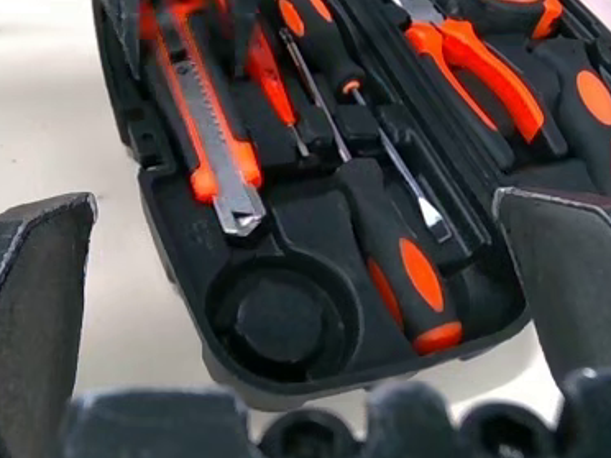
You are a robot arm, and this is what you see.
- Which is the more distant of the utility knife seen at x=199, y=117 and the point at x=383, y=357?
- The utility knife seen at x=199, y=117.
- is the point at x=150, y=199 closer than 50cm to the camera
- Yes.
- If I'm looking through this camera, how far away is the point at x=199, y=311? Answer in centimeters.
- 22.3cm.
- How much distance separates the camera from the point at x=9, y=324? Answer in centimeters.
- 6.5cm.
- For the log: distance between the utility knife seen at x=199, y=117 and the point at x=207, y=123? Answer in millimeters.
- 5mm.
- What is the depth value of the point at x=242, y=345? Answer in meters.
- 0.230m.
